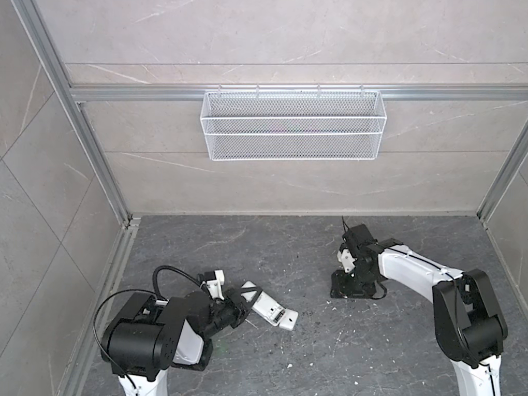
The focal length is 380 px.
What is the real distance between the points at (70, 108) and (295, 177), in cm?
61.7
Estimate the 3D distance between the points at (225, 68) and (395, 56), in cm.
40.2
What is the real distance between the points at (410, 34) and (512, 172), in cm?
53.4
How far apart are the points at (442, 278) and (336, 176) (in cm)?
61.4
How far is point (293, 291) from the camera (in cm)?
104.8
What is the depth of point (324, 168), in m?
1.133
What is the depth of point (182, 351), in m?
0.700
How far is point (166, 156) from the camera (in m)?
1.091
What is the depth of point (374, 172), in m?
1.139
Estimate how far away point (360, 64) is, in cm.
89.6
